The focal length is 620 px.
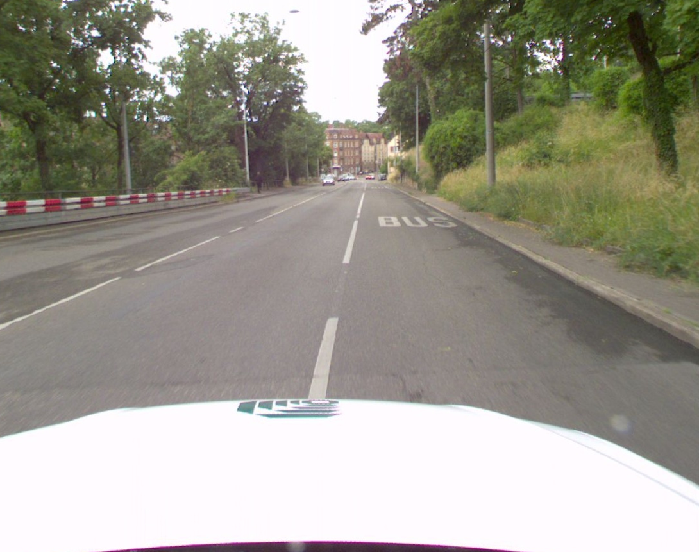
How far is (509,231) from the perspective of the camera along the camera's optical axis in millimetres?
15550

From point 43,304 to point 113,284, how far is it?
1.38 meters

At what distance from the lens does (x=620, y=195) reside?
502 inches

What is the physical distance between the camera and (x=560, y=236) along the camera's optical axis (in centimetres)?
1273

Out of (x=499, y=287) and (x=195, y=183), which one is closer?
(x=499, y=287)

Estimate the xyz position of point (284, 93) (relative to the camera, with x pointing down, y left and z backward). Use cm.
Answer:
(-1835, 679, -6098)

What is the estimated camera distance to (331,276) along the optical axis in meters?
9.21

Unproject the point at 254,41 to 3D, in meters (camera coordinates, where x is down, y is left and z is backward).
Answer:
(-20.28, 8.42, -51.85)

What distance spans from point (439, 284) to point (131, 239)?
8330mm

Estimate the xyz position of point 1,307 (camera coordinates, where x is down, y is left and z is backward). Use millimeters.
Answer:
(359, 3973, -6840)

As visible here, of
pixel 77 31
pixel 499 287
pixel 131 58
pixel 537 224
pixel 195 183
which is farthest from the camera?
pixel 195 183

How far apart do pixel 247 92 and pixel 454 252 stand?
56091 mm

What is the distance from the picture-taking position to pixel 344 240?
45.9ft

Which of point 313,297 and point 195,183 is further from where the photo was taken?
point 195,183

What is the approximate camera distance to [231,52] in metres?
52.9

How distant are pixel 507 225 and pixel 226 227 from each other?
759 centimetres

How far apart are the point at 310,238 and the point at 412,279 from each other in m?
5.79

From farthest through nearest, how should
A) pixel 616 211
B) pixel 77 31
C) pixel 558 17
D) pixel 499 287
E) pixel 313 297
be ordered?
pixel 77 31 → pixel 558 17 → pixel 616 211 → pixel 499 287 → pixel 313 297

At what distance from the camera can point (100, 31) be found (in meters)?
22.0

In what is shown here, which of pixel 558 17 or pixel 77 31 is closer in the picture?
pixel 558 17

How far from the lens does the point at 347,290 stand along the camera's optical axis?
326 inches

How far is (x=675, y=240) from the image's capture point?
8.59 m

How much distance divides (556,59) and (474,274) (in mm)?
34538
